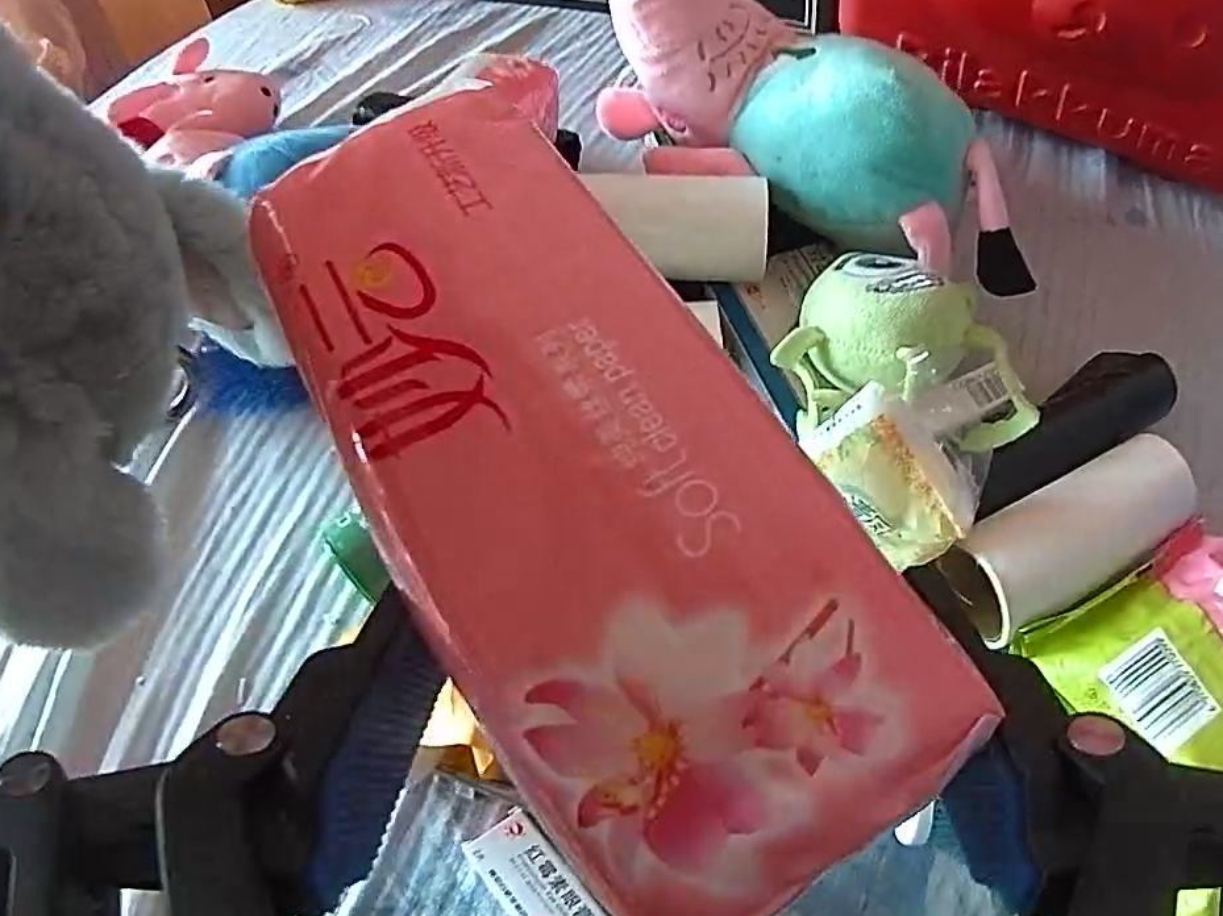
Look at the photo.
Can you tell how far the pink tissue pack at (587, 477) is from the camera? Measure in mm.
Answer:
About 89mm.
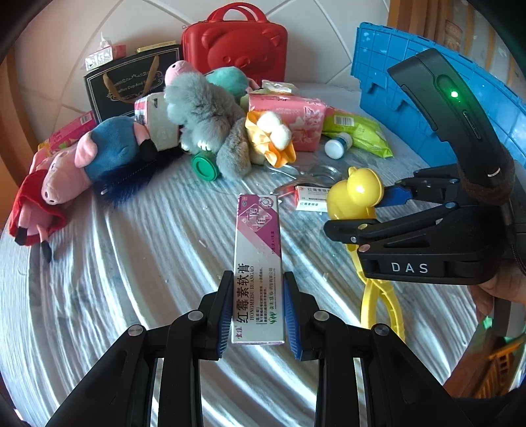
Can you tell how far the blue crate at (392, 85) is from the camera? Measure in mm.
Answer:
About 340mm.
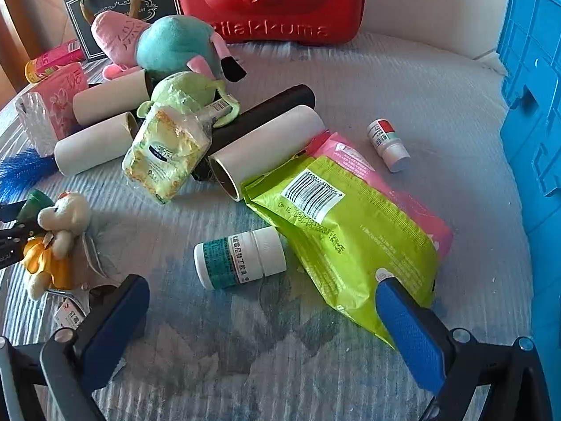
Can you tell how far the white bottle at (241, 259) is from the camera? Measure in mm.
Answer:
About 176mm.
